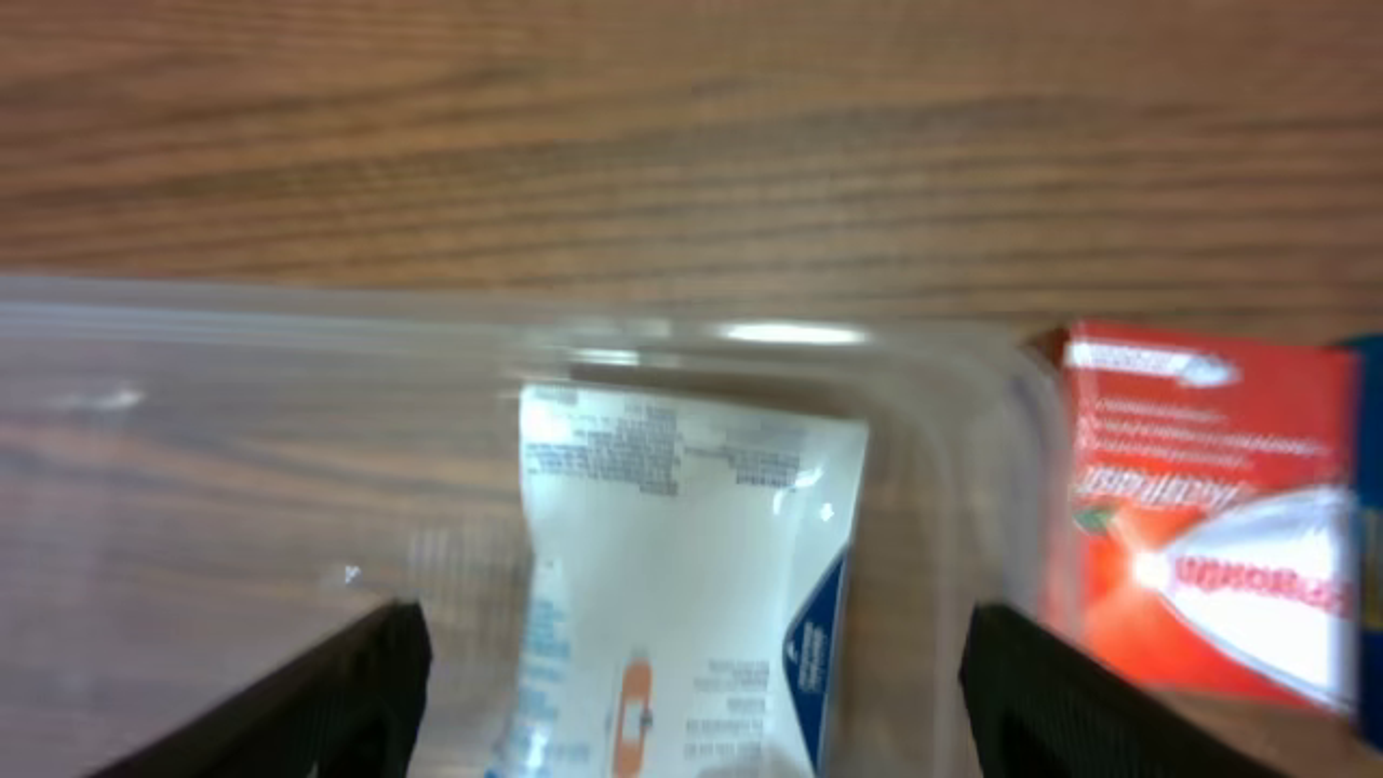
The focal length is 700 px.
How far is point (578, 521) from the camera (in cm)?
15.6
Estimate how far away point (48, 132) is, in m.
0.214
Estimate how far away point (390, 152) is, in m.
0.210
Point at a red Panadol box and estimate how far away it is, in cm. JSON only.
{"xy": [1202, 575], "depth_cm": 16.6}
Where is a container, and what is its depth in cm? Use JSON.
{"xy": [262, 433], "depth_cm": 20.5}
